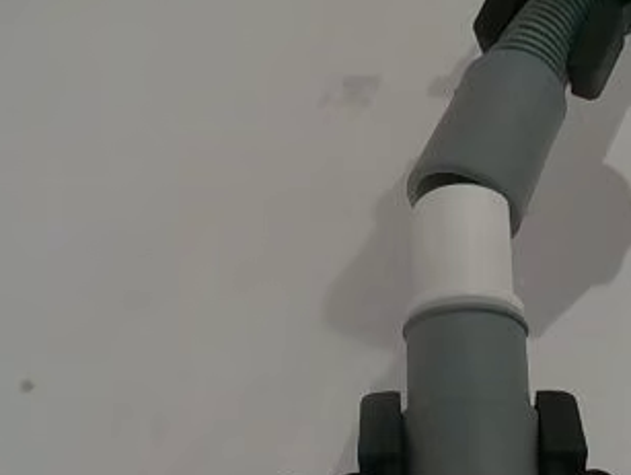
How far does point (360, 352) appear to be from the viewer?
0.966 ft

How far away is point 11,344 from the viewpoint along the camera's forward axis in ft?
1.066

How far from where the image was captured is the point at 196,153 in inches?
14.78

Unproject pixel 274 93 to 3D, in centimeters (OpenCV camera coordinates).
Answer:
(-1.8, -6.6, 39.2)

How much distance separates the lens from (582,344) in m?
0.274

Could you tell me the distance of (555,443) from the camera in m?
0.136

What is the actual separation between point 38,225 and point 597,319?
234 mm

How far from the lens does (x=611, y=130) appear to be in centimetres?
33.4

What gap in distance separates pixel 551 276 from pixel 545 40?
13.1cm

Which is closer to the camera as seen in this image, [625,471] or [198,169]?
[625,471]

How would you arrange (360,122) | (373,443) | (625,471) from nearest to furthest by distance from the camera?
(373,443), (625,471), (360,122)

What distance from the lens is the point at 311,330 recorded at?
0.304 m

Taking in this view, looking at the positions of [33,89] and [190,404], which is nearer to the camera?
[190,404]

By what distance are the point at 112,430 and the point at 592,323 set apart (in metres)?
0.175

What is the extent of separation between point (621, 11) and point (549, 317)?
0.128 meters

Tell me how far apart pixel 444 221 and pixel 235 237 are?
187 millimetres

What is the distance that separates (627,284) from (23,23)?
1.106ft

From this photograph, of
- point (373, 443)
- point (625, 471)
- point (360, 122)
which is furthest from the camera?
point (360, 122)

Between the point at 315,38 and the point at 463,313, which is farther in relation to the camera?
the point at 315,38

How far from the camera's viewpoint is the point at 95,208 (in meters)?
0.363

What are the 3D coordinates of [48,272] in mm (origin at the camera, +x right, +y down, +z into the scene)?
(-106, 15, 345)

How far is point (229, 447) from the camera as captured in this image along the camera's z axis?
0.280 metres

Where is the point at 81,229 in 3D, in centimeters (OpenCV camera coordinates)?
(-9.6, -0.2, 35.8)
